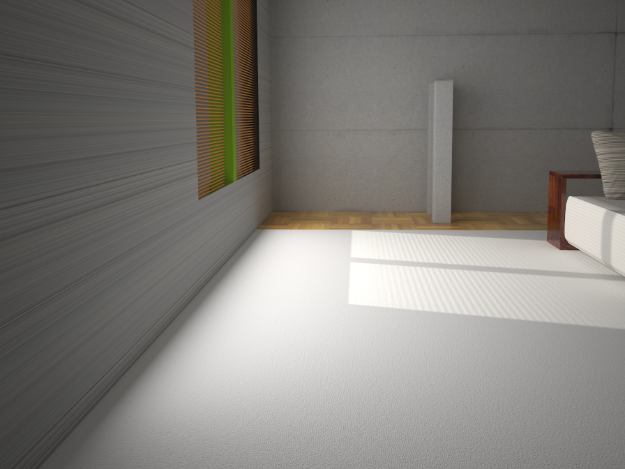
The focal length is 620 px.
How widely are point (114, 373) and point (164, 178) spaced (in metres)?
1.20

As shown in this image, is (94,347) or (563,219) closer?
(94,347)

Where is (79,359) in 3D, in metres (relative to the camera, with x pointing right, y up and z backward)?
(-0.96, -0.51, -2.61)

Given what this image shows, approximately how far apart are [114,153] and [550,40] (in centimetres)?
658

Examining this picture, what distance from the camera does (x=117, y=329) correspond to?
119 inches

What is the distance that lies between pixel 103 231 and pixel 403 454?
5.24 ft

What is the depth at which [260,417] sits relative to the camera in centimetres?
267

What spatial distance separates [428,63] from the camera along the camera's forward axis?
786 cm

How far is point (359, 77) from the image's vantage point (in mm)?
7965

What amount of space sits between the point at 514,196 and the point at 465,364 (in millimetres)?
5406

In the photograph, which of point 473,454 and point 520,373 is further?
point 520,373

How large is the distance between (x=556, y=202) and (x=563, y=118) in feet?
8.23

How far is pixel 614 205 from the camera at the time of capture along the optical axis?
5.04 metres

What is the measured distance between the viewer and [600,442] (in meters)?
2.43

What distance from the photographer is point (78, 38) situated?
2.50m

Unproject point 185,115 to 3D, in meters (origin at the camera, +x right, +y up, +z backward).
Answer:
(-0.85, 0.79, -4.09)

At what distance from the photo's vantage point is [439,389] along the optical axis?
2902 millimetres

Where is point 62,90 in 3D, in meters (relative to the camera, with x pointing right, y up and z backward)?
(-0.97, 0.56, -2.38)

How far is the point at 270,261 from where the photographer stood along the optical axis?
17.9ft

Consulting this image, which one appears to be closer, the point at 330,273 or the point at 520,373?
the point at 520,373

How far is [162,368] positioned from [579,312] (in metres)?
2.60

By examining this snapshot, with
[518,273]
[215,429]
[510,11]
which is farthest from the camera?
[510,11]

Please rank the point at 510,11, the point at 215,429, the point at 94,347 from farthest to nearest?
the point at 510,11 → the point at 94,347 → the point at 215,429
